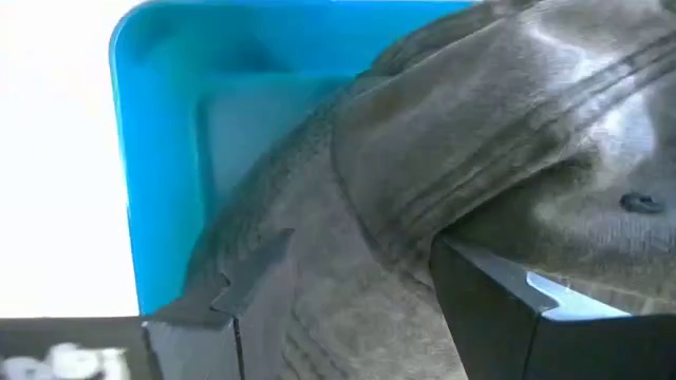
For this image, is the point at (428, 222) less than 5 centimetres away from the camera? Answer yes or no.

No.

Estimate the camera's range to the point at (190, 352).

4.2 centimetres.

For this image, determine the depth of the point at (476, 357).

8.0 centimetres.

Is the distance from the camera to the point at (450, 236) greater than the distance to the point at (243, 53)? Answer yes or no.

No.

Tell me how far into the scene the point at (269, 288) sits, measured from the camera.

7.5 centimetres.

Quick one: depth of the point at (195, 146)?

17.5 centimetres.

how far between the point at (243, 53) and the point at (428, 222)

12.1 centimetres.

